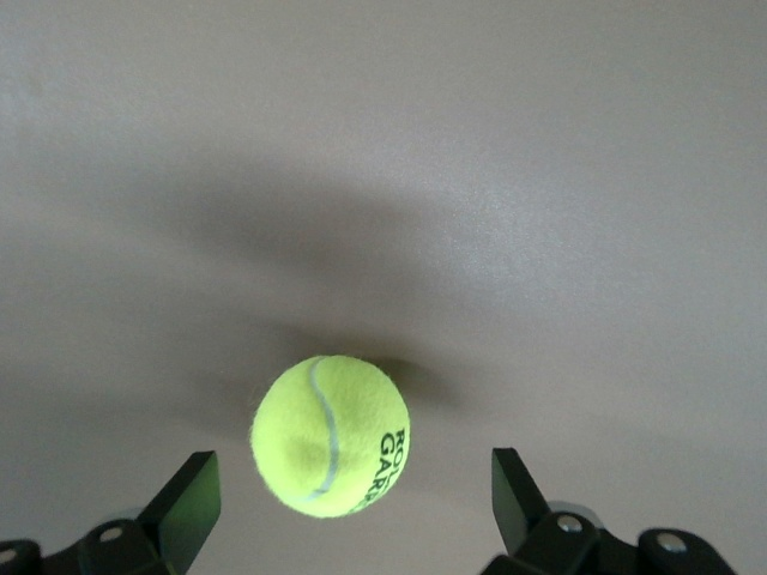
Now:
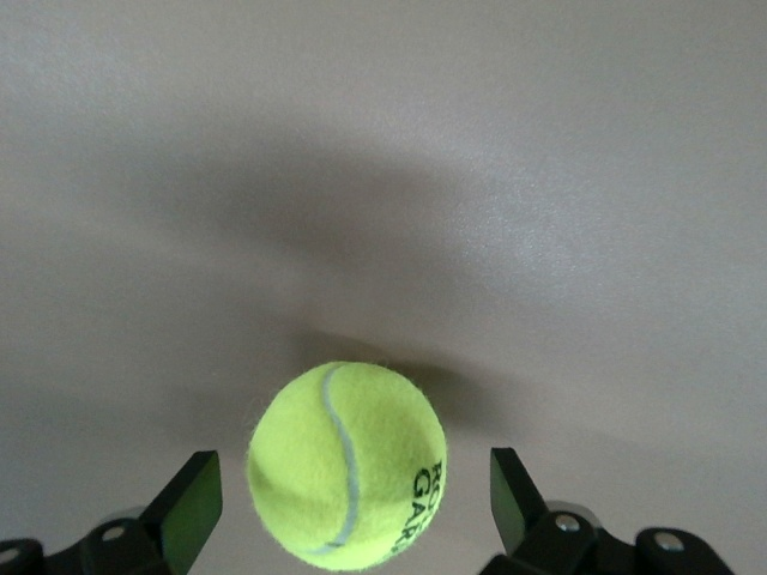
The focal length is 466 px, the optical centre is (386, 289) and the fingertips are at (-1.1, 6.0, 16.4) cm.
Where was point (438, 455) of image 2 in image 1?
[401, 424]
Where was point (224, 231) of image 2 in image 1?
[221, 246]
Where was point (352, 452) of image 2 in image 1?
[332, 418]
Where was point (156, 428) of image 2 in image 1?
[156, 416]
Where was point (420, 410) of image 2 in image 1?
[386, 389]
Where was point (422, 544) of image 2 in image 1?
[397, 502]
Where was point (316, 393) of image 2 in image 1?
[305, 377]
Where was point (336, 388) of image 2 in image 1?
[320, 373]
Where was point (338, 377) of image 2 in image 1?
[322, 366]
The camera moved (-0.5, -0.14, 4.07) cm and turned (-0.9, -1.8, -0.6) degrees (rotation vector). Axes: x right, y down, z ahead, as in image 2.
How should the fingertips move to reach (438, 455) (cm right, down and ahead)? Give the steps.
In image 1: (401, 424)
Lens distortion: small
Corrected for the turn = (401, 424) rotated by (0.9, 1.8, 0.6) degrees = (414, 417)
Disparity in y = 417 - 455 = -38 px
Pixels from centre = 417 - 289 = 128 px
Depth = (focal length * move down - pixels from centre * move ahead) / disparity = (466 * (-0.14) - 128 * 4.07) / (-38) = (-65.24 - 520.96) / (-38) = -586.2 / (-38) = 15.4 cm
Right of the camera = (x - centre x) * depth / focal length = (438 - 386) * 15.4 / 466 = 1.7 cm
Down from the camera = (y - centre y) * depth / focal length = (455 - 289) * 15.4 / 466 = 5.5 cm
Offset = (right, down, depth) - fingertips = (1.7, 5.5, 15.4) - (-1.1, 6.0, 16.4) = (2.8, -0.5, -1.0) cm
Would closing now pinch that exact spot? maybe
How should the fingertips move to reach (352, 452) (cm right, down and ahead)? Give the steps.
In image 1: (332, 418)
Lens distortion: small
Corrected for the turn = (332, 418) rotated by (0.9, 1.8, 0.6) degrees = (346, 409)
Disparity in y = 409 - 452 = -43 px
Pixels from centre = 409 - 289 = 120 px
Depth = (focal length * move down - pixels from centre * move ahead) / disparity = (466 * (-0.14) - 120 * 4.07) / (-43) = (-65.24 - 488.4) / (-43) = -553.64 / (-43) = 12.9 cm
Right of the camera = (x - centre x) * depth / focal length = (352 - 386) * 12.9 / 466 = -0.9 cm
Down from the camera = (y - centre y) * depth / focal length = (452 - 289) * 12.9 / 466 = 4.5 cm
Offset = (right, down, depth) - fingertips = (-0.9, 4.5, 12.9) - (-1.1, 6.0, 16.4) = (0.2, -1.5, -3.5) cm
Would closing now pinch that exact spot? no
